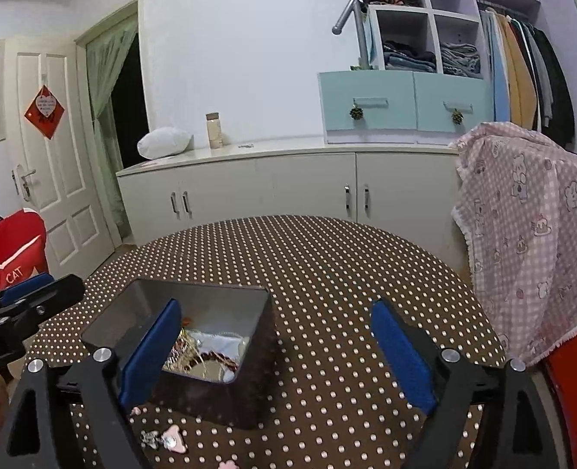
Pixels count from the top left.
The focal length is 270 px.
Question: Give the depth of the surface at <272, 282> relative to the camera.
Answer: roughly 0.323m

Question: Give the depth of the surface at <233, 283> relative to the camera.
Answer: roughly 0.328m

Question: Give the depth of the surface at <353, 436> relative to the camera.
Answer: roughly 0.142m

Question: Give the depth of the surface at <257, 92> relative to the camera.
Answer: roughly 1.270m

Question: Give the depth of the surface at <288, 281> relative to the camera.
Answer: roughly 0.324m

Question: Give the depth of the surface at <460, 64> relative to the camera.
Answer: roughly 0.755m

